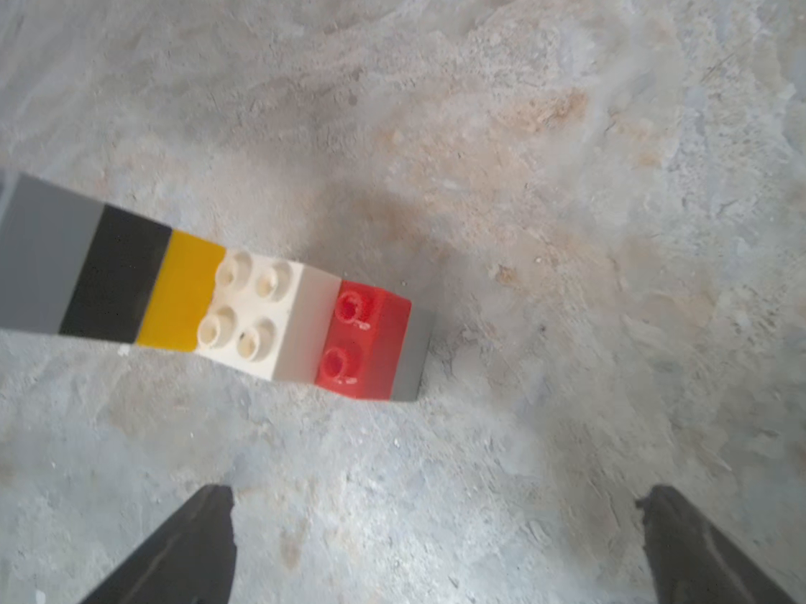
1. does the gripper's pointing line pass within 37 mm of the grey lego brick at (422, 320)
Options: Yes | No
Yes
